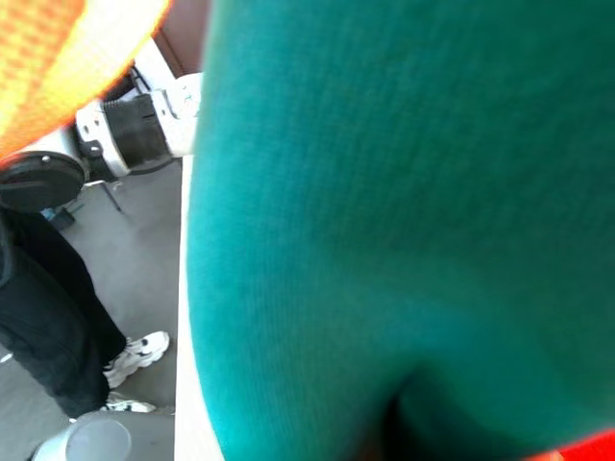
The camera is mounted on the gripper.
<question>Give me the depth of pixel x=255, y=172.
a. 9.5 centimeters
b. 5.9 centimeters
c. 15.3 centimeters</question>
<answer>b</answer>
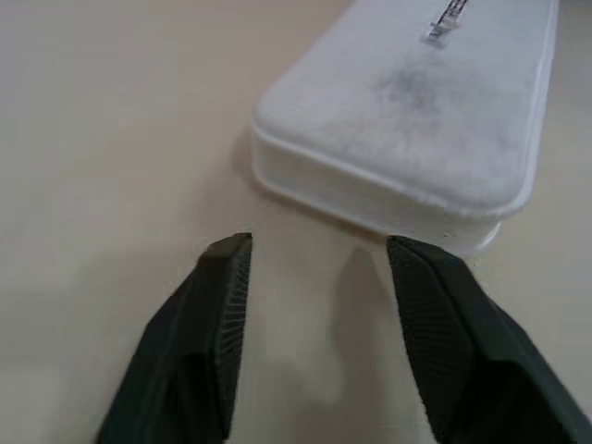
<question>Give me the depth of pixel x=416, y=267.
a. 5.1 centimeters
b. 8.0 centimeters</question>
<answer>b</answer>
